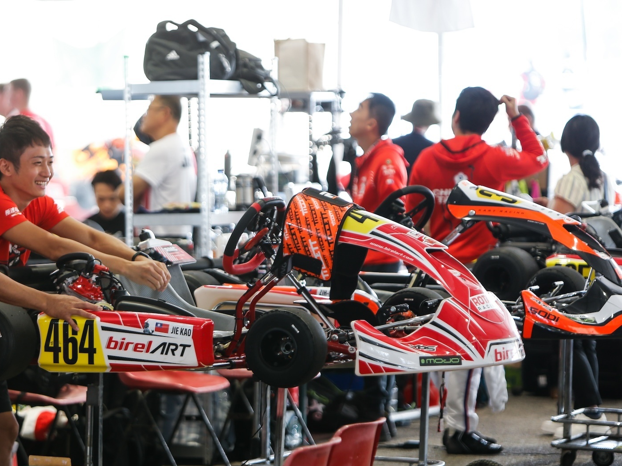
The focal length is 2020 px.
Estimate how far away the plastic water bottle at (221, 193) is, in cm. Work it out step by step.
Edges: (220, 169), (220, 211)
Actual size ~ 32.0 cm
Size in the image = 211 - 169 = 42 px
Distance = focal length * actual size / size in the image = 2020 * 32.0 / 42 = 1539.0 cm
